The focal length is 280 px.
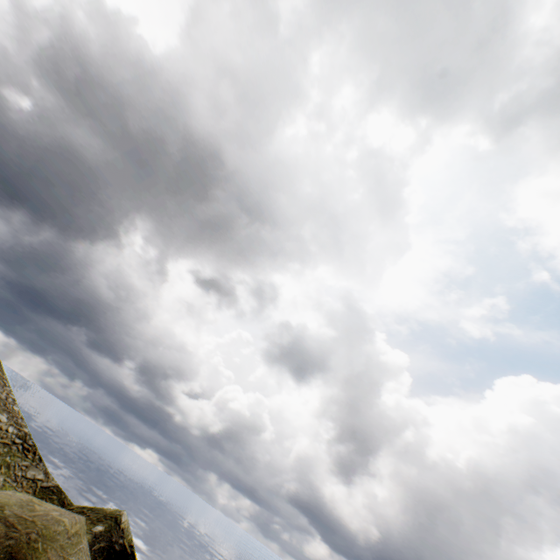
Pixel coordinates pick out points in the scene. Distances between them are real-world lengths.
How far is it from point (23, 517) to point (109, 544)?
2124cm

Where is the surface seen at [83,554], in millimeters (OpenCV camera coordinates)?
(-9838, 13739, 14023)

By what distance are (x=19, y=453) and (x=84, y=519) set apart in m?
25.6

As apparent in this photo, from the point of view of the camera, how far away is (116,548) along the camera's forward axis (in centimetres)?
2777

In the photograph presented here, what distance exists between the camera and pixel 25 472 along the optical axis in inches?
1208

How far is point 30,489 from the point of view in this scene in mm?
29547

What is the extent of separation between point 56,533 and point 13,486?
2463 cm

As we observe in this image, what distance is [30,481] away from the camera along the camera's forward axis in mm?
30281

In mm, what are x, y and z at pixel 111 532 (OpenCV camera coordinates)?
(-17032, 25525, 28312)

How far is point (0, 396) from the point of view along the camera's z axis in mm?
35156

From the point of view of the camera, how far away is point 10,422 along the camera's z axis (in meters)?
33.7

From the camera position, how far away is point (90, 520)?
28672 millimetres

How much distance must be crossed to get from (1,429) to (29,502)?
86.6 feet

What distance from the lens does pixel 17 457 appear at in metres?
31.3

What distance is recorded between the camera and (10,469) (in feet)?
97.7

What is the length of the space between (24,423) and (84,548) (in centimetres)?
3080

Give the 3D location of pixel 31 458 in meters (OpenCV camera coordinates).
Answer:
(-28.74, 20.63, 32.44)
